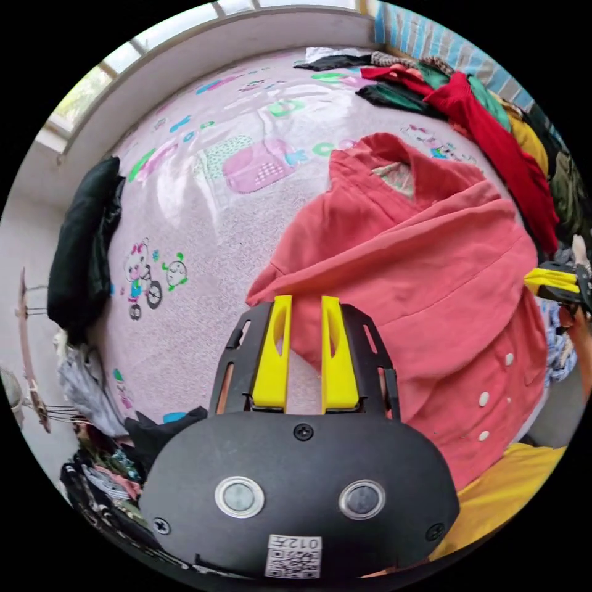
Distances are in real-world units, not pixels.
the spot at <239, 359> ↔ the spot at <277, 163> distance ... 34 centimeters
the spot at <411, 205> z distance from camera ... 21 centimeters
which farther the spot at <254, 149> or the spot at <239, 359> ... the spot at <254, 149>
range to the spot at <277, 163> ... 26 centimeters
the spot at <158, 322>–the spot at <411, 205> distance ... 49 centimeters
